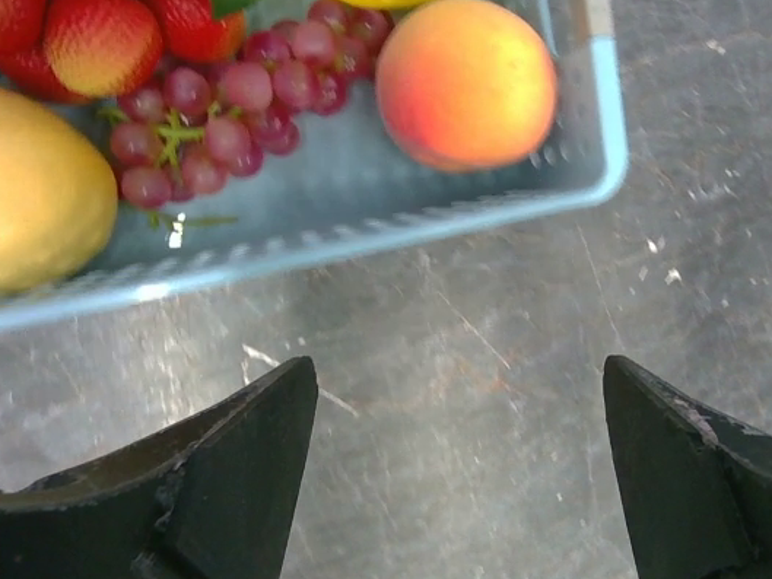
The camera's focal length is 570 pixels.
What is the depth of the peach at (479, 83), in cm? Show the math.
Actual span ≈ 7.6 cm
Edges: (377, 83), (556, 83)
Span in pixels = 556 − 377 = 179 px
Depth = focal length × actual span / span in pixels = 570 × 7.6 / 179 = 24.2 cm
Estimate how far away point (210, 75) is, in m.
0.234
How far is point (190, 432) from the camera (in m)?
0.094
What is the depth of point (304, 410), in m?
0.137
